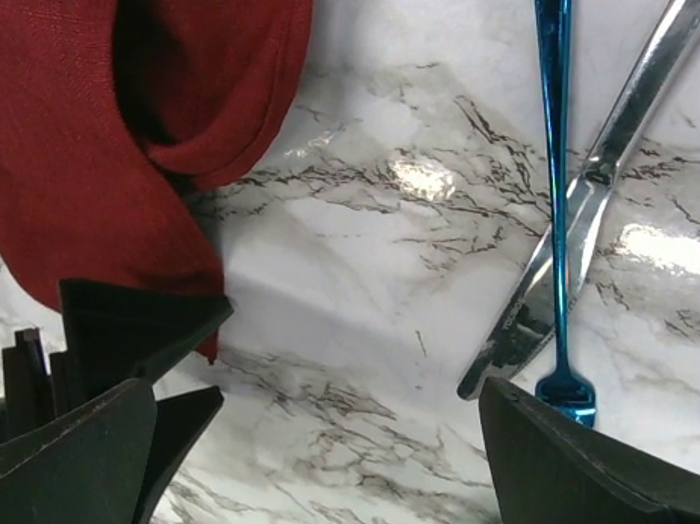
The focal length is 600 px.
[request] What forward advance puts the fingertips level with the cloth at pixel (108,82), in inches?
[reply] 5 inches.
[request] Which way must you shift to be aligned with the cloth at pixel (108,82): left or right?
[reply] Left.
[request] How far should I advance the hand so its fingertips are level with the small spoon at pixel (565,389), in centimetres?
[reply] 5 centimetres.
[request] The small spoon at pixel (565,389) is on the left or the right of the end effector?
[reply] Right.
